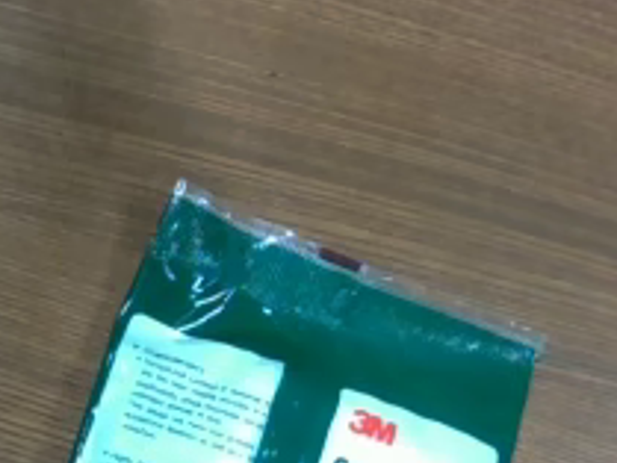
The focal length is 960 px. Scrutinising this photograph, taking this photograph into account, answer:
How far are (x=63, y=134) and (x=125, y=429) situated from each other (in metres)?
0.101

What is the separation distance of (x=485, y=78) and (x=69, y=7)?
150 mm

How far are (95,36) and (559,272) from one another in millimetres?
181

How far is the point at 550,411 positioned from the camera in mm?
342

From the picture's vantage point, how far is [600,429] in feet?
1.134

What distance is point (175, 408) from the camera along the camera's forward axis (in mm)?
290

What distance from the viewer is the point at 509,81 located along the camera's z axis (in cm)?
36.7

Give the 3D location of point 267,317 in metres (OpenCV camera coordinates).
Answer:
(-0.014, 0.028, 0.307)

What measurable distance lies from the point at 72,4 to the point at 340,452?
0.571ft

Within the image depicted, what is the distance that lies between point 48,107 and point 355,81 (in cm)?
10.8

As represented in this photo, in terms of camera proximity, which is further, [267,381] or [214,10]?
[214,10]

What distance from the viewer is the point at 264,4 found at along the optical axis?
1.139ft

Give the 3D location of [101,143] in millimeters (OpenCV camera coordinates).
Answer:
(-69, -29, 319)

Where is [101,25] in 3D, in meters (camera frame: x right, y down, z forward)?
(-0.071, -0.070, 0.328)

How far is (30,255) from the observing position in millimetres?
303

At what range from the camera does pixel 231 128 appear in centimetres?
33.3

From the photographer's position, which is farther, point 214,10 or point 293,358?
point 214,10

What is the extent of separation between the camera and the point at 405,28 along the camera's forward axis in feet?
1.182

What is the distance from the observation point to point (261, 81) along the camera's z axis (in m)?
0.340

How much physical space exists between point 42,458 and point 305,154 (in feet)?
0.446
